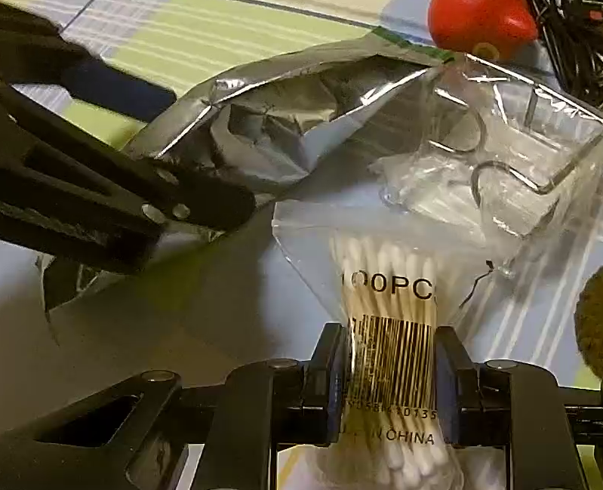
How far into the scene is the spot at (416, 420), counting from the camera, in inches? 5.0in
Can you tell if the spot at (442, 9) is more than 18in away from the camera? no
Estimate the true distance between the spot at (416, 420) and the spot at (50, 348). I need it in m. 0.177m
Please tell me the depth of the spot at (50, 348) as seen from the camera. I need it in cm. 23.4cm
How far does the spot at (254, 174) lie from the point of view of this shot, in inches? 8.1in
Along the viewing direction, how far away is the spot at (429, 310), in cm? 13.6cm
